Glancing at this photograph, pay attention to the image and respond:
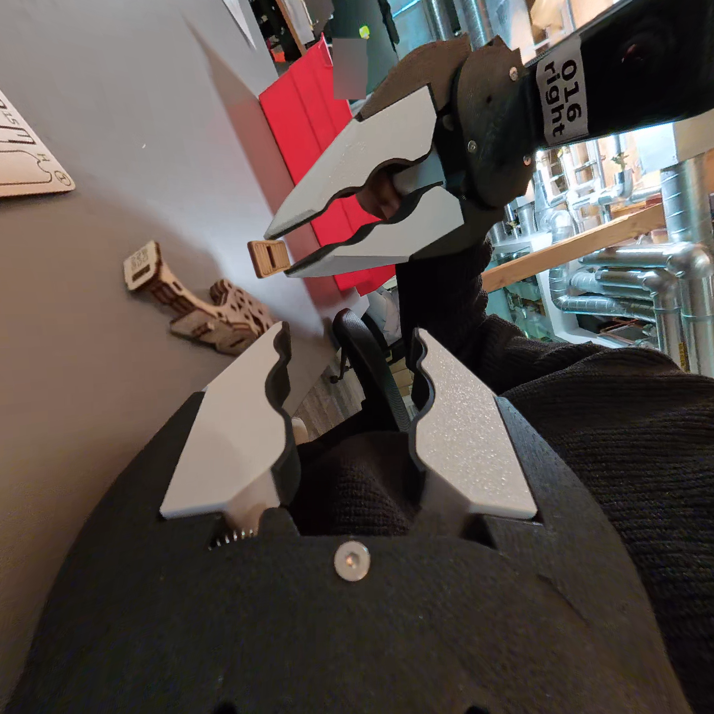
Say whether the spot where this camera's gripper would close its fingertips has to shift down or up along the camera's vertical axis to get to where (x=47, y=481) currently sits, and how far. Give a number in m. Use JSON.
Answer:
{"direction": "down", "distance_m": 0.046}

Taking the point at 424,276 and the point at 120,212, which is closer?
the point at 120,212

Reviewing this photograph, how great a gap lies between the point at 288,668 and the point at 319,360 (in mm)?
241

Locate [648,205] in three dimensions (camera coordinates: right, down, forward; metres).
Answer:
(2.526, -1.312, 2.594)

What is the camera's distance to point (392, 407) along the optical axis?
349 millimetres

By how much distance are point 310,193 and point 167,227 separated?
7.5 cm

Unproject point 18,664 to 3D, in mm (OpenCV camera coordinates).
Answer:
(-69, 63, 61)

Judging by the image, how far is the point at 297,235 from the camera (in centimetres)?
34.6

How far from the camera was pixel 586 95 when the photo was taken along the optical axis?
0.441ft

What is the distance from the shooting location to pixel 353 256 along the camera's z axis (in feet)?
0.475

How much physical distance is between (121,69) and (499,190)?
209 millimetres

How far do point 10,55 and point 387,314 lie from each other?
2061 millimetres

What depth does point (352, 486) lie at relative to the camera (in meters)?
0.194

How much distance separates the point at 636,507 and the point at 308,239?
392mm

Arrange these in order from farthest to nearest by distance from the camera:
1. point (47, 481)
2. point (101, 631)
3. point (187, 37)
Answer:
point (187, 37) → point (47, 481) → point (101, 631)

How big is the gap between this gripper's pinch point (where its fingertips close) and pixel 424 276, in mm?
197

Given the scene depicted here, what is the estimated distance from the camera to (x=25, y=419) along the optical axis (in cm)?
7.5

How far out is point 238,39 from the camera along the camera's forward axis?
39.8 centimetres

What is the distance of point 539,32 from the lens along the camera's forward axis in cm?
360.7

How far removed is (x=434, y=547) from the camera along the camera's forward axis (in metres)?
0.052

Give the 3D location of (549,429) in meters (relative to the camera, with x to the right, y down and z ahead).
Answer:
(0.154, 0.058, 0.239)

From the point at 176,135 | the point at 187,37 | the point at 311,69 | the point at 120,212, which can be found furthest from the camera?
the point at 311,69

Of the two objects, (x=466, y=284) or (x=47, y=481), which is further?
(x=466, y=284)

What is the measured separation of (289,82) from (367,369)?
36.3cm

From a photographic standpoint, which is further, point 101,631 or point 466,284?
point 466,284

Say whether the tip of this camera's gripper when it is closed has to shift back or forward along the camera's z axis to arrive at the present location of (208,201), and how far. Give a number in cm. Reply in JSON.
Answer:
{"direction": "forward", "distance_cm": 3.8}

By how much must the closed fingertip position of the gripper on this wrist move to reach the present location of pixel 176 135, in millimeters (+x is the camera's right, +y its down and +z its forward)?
(-110, -120, 29)
